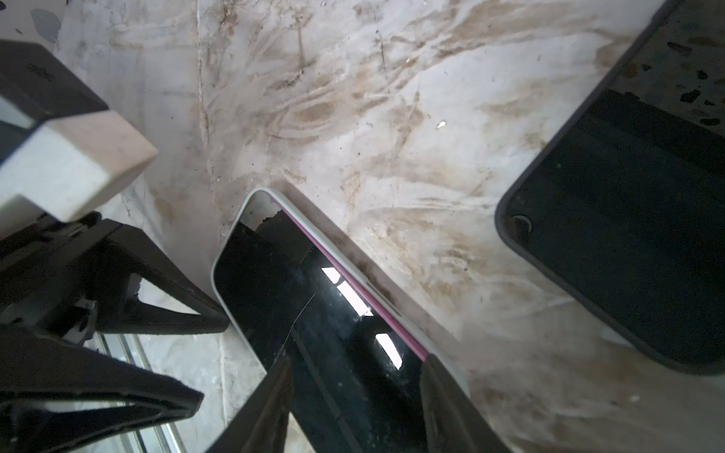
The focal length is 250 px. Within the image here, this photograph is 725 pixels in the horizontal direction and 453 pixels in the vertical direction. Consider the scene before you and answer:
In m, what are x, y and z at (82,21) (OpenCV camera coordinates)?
(-0.336, -0.232, 0.309)

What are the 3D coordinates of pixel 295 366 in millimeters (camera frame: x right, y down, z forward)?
(-33, 70, 134)

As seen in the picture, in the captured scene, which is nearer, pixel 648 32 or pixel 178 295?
pixel 648 32

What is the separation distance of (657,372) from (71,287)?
243 mm

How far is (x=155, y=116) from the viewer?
22.4 centimetres

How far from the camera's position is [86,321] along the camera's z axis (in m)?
0.147

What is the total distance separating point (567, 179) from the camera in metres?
0.087

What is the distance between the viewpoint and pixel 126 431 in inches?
4.61

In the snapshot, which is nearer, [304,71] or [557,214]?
[557,214]

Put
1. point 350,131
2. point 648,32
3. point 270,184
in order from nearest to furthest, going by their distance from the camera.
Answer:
1. point 648,32
2. point 350,131
3. point 270,184

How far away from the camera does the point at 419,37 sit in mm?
122

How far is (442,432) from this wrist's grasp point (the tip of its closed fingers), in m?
0.033

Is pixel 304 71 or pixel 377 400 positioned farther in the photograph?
pixel 304 71

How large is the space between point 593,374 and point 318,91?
0.172 m

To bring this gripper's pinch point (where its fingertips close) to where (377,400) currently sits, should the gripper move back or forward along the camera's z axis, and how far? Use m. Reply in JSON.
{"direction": "forward", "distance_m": 0.019}

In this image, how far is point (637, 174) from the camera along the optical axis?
0.261ft

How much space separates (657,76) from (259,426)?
5.85 inches

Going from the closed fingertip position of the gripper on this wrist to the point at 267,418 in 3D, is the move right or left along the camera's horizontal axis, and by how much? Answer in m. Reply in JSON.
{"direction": "left", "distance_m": 0.024}

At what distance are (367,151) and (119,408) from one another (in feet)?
0.542

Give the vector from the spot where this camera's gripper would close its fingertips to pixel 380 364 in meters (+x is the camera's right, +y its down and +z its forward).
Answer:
(0.011, 0.008, 0.019)

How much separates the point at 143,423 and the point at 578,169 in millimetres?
208

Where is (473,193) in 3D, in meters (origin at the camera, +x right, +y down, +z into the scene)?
(0.049, -0.012, 0.108)

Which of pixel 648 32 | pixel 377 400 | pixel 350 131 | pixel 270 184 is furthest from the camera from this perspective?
pixel 270 184

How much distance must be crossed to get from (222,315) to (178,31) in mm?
223

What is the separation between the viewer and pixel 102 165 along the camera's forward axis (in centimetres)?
8.2

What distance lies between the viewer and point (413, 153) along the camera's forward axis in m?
0.121

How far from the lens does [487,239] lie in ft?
0.345
